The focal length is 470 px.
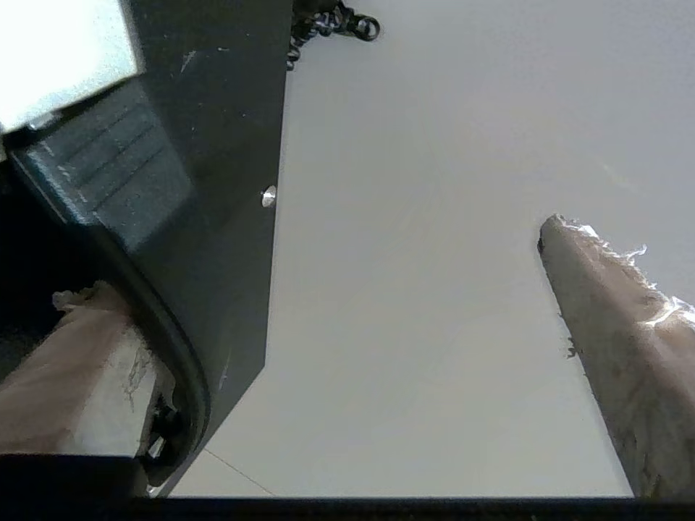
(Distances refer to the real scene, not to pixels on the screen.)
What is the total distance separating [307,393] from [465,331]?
143 millimetres

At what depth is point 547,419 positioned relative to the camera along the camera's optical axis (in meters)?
0.354

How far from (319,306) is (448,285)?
0.104m

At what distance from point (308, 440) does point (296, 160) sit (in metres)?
0.239

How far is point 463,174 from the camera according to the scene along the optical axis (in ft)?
1.081

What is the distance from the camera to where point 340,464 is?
398 mm

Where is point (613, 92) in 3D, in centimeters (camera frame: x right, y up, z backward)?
(16.6, 10.5, -29.6)

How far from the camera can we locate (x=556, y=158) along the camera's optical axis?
0.313 m

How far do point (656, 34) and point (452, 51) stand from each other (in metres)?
0.117

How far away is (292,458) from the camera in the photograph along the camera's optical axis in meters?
0.410

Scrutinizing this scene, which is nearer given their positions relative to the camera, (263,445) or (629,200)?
(629,200)

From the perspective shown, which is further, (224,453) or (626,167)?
(224,453)

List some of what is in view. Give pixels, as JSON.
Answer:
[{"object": "case", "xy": [209, 145]}]

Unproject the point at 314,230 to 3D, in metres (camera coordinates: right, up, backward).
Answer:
(-0.027, 0.024, -0.369)

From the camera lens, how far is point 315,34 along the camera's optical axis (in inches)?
13.84

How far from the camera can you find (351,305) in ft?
1.229

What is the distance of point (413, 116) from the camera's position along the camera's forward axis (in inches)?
13.08
